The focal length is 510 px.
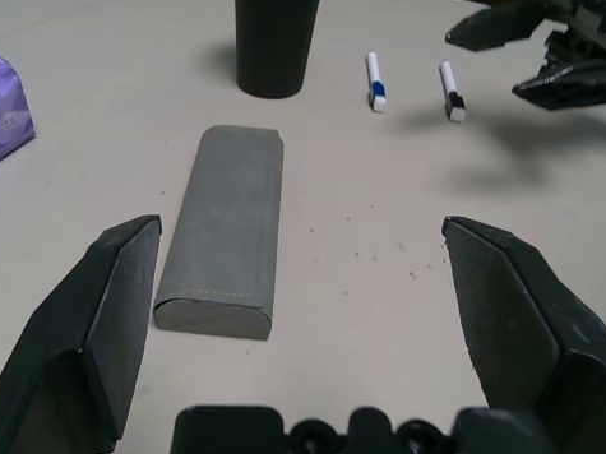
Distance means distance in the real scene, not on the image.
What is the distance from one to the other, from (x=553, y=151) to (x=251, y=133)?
247mm

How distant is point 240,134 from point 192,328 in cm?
14.2

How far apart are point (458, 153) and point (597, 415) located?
1.112ft

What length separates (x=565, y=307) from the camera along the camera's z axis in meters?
0.087

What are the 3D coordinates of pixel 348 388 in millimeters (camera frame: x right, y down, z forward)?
(21, 75, 239)

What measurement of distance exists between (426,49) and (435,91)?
9.4cm

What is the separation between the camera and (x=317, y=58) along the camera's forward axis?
494 millimetres

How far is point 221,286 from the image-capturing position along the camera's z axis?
0.793 ft

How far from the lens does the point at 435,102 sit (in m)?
0.451

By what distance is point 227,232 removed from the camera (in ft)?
0.878

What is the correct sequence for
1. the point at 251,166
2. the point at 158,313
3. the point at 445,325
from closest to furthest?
the point at 158,313 < the point at 445,325 < the point at 251,166

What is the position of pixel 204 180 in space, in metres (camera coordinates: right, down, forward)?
(-0.059, -0.028, 0.295)

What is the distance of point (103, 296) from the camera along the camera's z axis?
3.40 inches

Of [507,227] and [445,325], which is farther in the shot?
[507,227]

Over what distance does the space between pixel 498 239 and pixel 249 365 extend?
166 millimetres

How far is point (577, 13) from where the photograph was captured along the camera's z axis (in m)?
0.320

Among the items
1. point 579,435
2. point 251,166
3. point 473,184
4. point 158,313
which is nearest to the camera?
point 579,435

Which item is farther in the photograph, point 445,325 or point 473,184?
point 473,184

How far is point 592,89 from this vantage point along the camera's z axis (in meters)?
0.305

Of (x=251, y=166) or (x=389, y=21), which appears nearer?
(x=251, y=166)

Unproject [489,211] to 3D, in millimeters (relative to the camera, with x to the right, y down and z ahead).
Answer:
(125, -11, 347)

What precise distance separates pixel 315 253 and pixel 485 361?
20.1cm

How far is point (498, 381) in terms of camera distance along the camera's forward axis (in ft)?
0.315
